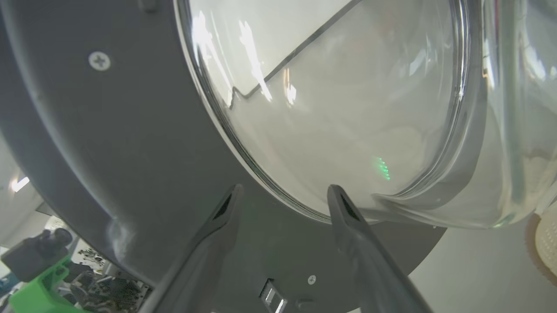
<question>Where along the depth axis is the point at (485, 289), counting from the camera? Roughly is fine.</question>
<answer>Roughly 35 cm.</answer>
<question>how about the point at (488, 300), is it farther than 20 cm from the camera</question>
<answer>yes</answer>
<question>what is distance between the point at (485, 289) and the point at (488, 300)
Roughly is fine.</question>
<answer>It comes to 2 cm.</answer>
